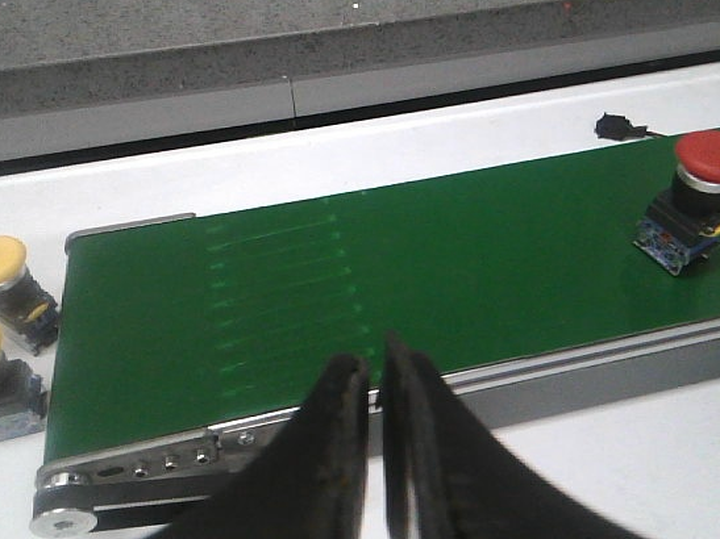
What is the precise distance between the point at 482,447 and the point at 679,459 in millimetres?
341

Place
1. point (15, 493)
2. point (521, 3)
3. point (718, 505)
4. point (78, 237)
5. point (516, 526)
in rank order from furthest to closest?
point (521, 3) → point (78, 237) → point (15, 493) → point (718, 505) → point (516, 526)

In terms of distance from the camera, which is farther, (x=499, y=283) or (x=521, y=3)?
(x=521, y=3)

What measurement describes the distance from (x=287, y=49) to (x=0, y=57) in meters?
0.217

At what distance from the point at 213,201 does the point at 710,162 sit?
35.8cm

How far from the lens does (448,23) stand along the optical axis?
53.5 centimetres

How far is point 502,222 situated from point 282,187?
206 millimetres

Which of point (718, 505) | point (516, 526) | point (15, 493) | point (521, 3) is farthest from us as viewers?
point (521, 3)

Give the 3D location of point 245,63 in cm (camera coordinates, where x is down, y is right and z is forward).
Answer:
(-16.8, -9.3, 52.5)

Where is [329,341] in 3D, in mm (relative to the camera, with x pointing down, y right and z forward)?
(39, -16, 349)

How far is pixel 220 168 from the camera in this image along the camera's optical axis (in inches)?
21.78

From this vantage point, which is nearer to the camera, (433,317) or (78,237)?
(433,317)

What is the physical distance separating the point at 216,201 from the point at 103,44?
14.8 centimetres

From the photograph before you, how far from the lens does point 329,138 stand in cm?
57.7

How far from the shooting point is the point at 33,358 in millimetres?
433

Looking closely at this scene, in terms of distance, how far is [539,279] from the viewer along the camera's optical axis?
0.371 metres

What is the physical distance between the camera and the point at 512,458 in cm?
7.8

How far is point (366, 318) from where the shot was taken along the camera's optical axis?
358 millimetres

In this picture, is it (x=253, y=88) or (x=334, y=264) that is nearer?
(x=334, y=264)

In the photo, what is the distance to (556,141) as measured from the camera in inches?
22.17

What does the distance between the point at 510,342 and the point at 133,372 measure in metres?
0.197

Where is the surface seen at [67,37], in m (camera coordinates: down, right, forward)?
(-0.184, -0.231, 0.514)

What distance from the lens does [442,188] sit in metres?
0.425
